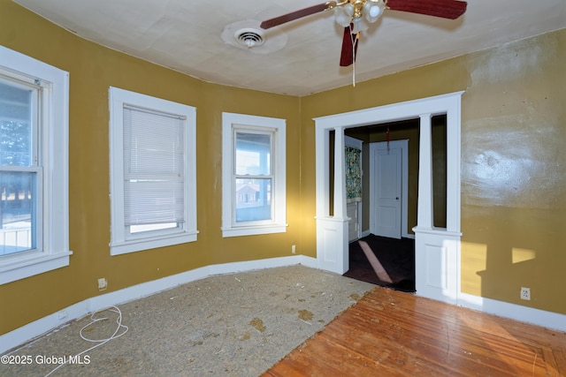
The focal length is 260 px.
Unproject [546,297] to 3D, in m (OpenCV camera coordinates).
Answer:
(2.42, 1.00, 2.38)

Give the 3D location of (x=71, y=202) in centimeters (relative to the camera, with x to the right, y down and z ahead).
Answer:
(-198, 13, 244)

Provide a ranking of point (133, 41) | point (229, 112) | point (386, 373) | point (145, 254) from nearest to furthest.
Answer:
point (386, 373) < point (133, 41) < point (145, 254) < point (229, 112)

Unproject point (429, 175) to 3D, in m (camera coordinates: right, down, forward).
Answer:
(1.69, -0.15, 3.00)

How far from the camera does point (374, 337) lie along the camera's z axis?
7.30 feet

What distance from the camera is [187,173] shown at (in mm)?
3330

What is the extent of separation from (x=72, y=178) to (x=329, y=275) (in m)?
3.16

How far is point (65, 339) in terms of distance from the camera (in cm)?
217

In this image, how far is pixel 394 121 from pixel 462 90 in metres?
0.75

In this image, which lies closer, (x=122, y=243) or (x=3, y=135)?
(x=3, y=135)

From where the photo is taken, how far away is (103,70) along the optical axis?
2.65 m

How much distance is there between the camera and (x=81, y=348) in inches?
81.4

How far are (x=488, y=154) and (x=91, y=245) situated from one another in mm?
4083

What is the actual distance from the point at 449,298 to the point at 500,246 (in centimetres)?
75

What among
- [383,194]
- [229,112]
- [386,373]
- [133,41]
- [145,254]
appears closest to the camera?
[386,373]

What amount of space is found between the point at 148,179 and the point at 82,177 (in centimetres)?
62

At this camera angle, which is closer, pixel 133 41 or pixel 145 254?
pixel 133 41

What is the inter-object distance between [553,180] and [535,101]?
75cm

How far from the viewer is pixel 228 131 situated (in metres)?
3.65

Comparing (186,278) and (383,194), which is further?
(383,194)

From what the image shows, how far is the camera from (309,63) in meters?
2.94

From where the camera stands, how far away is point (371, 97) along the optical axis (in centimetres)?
337

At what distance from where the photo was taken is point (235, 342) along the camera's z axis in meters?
2.16
